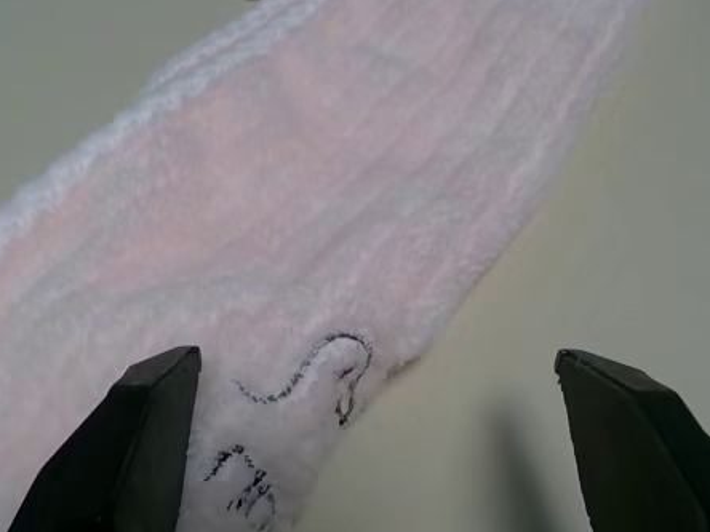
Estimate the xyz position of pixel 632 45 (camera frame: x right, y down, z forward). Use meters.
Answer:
(0.103, -0.082, 0.247)

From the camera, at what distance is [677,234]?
19.6 centimetres

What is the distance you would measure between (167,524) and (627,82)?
0.219 m

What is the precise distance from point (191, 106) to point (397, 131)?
64mm

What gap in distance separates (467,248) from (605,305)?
4.1 cm

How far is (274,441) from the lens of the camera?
12.8 cm

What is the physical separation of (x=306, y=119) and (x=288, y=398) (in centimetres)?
9.8

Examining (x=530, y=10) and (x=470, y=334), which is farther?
(x=530, y=10)

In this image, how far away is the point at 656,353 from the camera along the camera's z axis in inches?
6.69

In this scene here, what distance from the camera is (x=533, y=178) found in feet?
0.653

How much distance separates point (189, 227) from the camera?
17.0 cm

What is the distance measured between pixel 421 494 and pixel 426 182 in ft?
0.292

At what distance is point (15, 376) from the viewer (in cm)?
12.9

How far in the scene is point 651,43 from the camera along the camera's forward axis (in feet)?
0.827

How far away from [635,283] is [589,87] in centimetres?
7.7

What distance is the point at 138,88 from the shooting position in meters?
0.232

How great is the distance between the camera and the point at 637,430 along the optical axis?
0.092 m

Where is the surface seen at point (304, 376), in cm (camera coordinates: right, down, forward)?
(-1.1, 2.5, 14.1)

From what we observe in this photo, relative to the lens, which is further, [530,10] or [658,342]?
[530,10]

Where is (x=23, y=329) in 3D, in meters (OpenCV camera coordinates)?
(-0.073, 0.014, 0.134)

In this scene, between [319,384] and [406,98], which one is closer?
[319,384]
